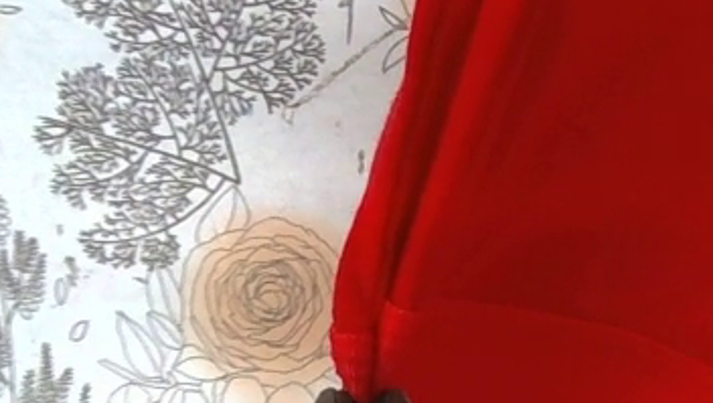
Q: What's the distance to pixel 150,296 from the camera position (m)? Format: JSON
A: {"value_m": 0.207}
Q: Report the depth value at pixel 45,274. Report lengths in m. Format: JSON
A: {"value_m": 0.207}
Q: What's the z-distance of pixel 369,5 from the camera (m)? Format: JSON
A: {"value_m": 0.205}
Q: From this vantage point, how far off is pixel 23,361 (m)? Format: JSON
A: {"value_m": 0.208}
